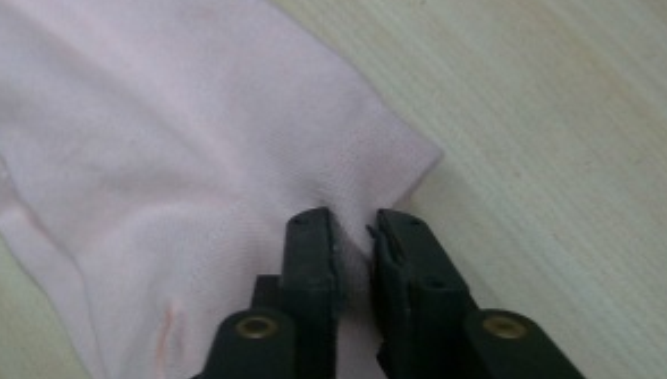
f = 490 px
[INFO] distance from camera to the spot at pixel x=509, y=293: 12.5 cm
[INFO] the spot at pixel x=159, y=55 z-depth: 11.0 cm
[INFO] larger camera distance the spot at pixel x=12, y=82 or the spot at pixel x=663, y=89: The spot at pixel x=663, y=89
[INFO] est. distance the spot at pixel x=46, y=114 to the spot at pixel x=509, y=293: 11.7 cm
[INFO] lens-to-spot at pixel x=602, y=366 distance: 12.1 cm
